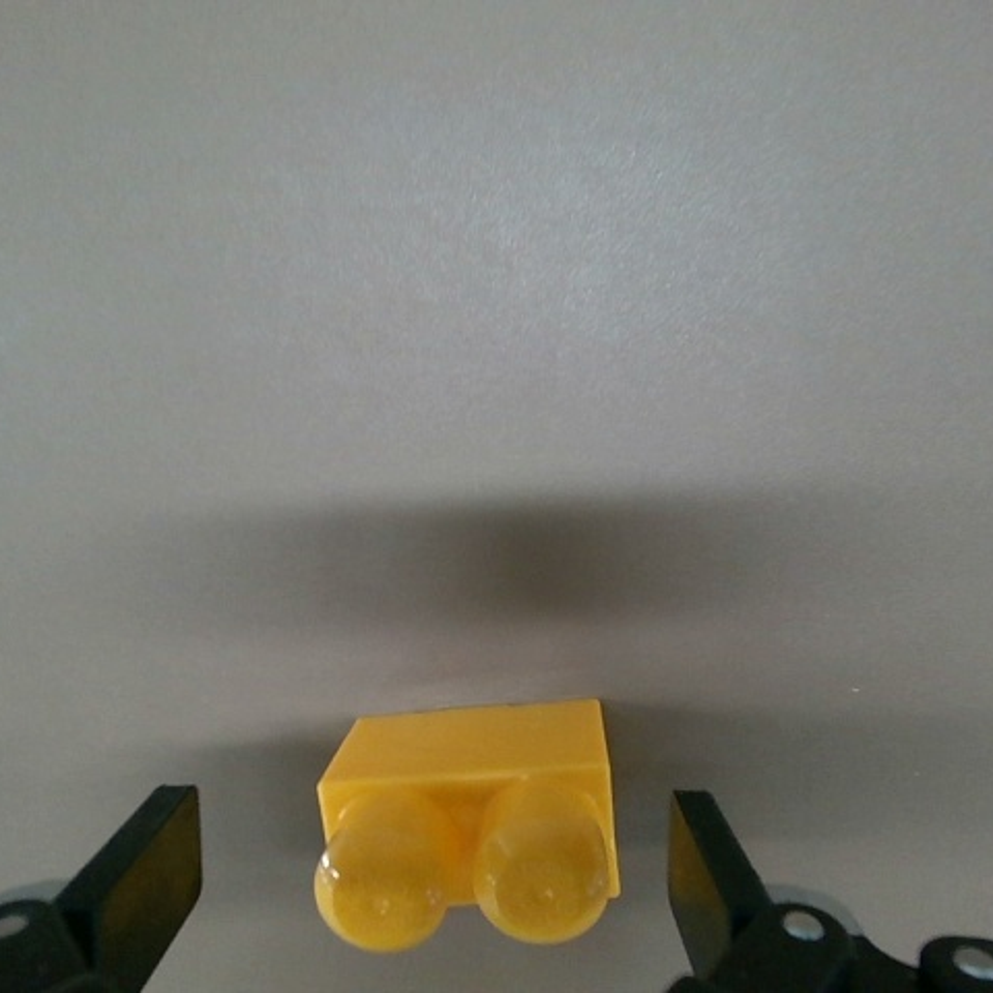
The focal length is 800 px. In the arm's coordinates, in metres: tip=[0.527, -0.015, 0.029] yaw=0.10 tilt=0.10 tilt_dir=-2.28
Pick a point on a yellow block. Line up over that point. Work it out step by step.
Yellow block: at (468, 818)
Spot straight below the gripper: (442, 792)
Offset right in the image ≈ 0.005 m
Offset up in the image ≈ -0.007 m
Image right, in the arm's axes = (cos(yaw), sin(yaw)) = (cos(0.10), sin(0.10)) = (0.995, 0.100)
Image up, in the arm's axes = (-sin(yaw), cos(yaw)) = (-0.100, 0.995)
Move = offset right × image right + offset up × image up = 0.005 × (0.995, 0.100) + (-0.007) × (-0.100, 0.995) = (0.006, -0.006) m
Target = tip + move = (0.527, -0.015) + (0.006, -0.006) = (0.533, -0.021) m
Distance to move = √(0.006² + (-0.006)²) = 0.008 m
Lined up already (within 0.02 m)? 0.008 < 0.02, so yes
